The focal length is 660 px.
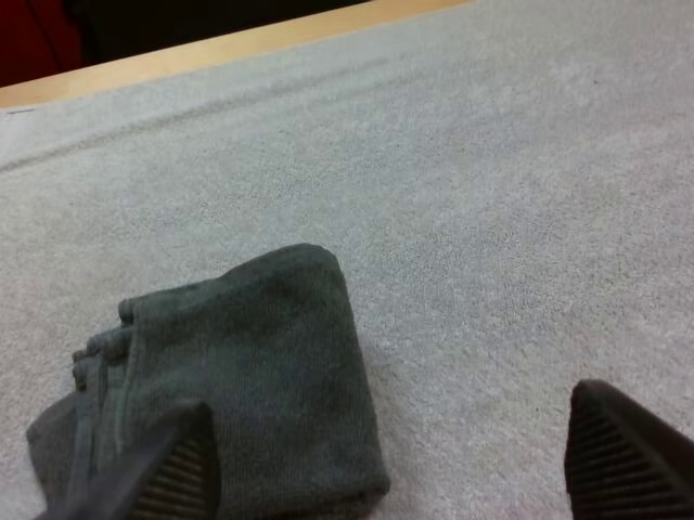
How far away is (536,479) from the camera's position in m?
0.28

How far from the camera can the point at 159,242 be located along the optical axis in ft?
1.35

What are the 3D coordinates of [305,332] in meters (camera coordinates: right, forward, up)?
(-0.026, 0.307, -0.028)

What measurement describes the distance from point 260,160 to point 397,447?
0.24 meters

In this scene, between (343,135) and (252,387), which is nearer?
(252,387)

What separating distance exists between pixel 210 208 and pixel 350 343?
169 millimetres

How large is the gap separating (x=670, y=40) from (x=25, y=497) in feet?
1.72

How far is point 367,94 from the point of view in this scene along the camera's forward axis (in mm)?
497

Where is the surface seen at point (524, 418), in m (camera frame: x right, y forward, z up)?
(0.074, 0.304, -0.067)

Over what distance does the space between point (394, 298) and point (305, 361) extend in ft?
0.26

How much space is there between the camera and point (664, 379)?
309 millimetres

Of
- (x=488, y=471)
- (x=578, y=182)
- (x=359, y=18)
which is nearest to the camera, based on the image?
(x=488, y=471)

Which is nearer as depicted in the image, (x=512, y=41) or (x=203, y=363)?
(x=203, y=363)

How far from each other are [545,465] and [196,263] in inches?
8.89

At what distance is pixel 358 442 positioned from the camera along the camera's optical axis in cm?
28.3

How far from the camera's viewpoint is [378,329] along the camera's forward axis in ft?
1.14

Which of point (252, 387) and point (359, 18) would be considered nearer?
point (252, 387)

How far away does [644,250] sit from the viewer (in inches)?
14.38

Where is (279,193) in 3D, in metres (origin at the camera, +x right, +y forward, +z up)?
(-0.054, 0.430, 0.051)

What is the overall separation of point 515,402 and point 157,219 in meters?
0.25

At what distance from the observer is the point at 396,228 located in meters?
0.40

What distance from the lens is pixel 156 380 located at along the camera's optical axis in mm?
305

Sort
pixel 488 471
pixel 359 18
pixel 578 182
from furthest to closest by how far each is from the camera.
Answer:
pixel 359 18
pixel 578 182
pixel 488 471
